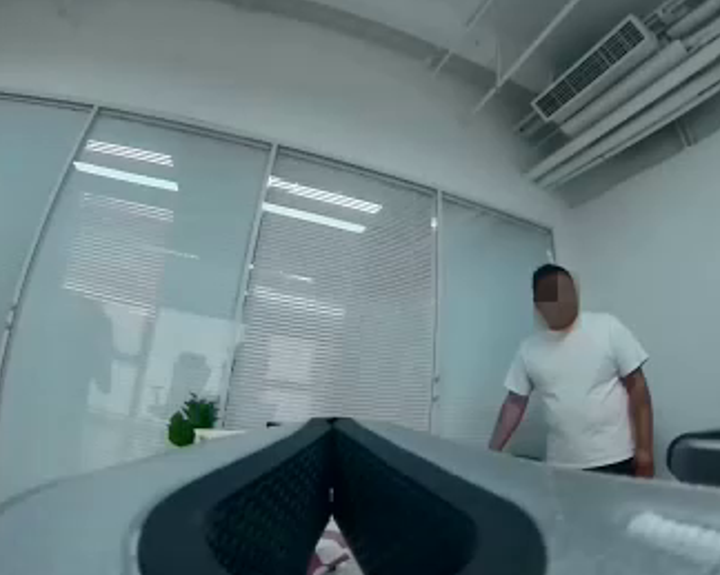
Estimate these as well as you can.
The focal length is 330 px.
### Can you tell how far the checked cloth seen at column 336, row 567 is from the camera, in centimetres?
I'd say 77.4cm.

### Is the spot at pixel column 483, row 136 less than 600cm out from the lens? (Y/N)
Y

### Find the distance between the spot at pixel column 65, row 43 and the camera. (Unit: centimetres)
The camera is 143.1cm from the spot at pixel column 65, row 43.

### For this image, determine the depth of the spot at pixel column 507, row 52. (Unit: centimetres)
214.6cm.

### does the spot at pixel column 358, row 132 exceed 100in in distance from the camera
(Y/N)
N

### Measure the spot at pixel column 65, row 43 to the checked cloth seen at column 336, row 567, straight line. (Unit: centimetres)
Around 313.3cm, point to point.

